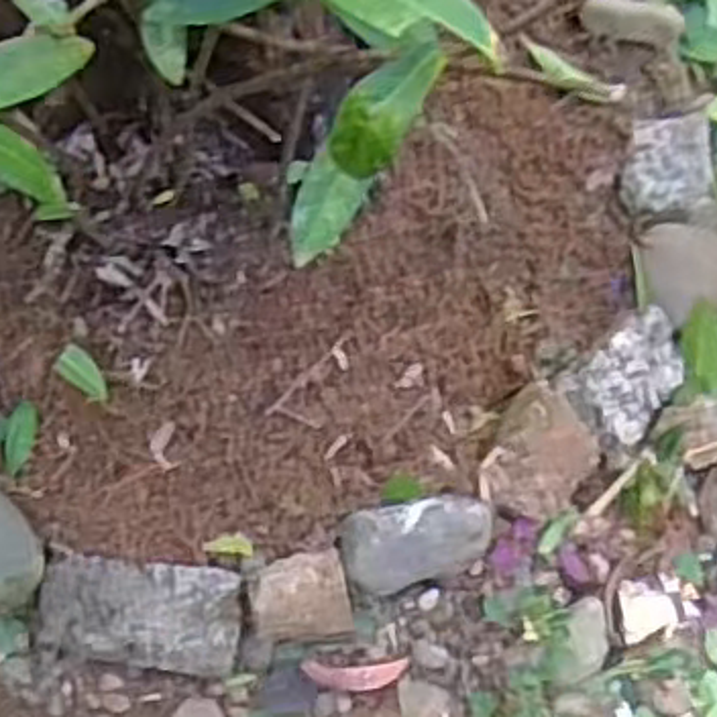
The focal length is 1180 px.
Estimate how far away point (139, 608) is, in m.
0.95
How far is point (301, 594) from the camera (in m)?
0.96
